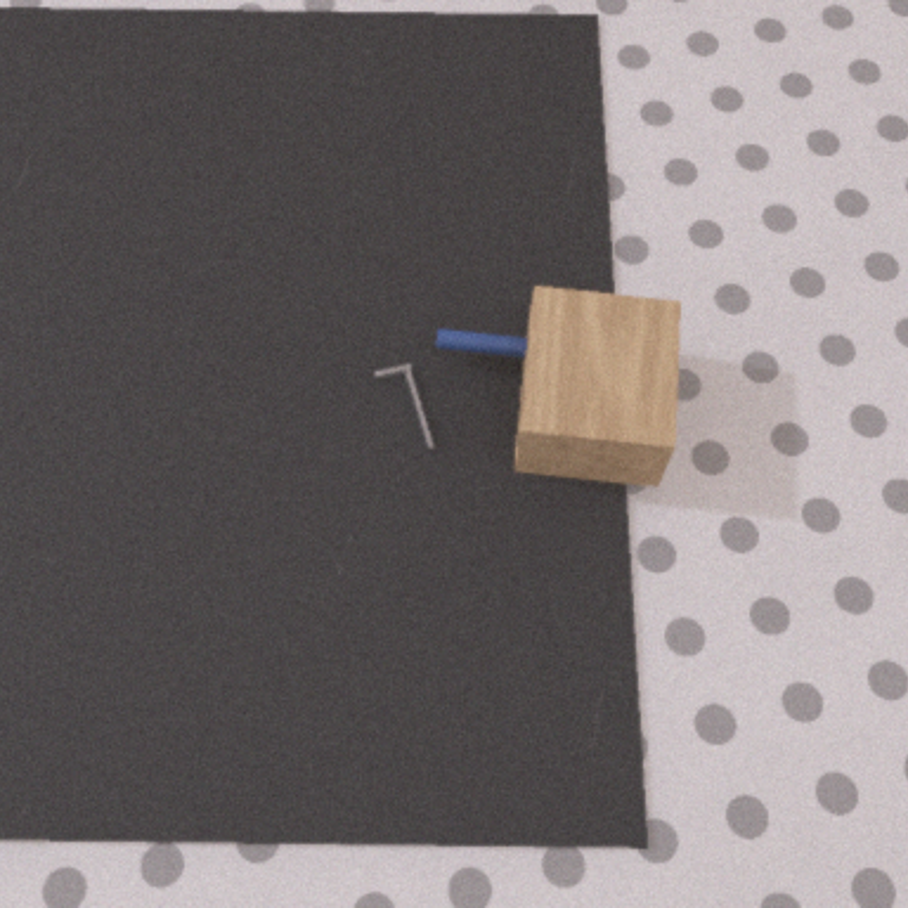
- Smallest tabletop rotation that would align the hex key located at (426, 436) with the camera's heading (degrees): 19
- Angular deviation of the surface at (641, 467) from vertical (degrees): 0
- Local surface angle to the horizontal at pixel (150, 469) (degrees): 0
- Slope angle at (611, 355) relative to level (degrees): 0
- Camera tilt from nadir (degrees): 25
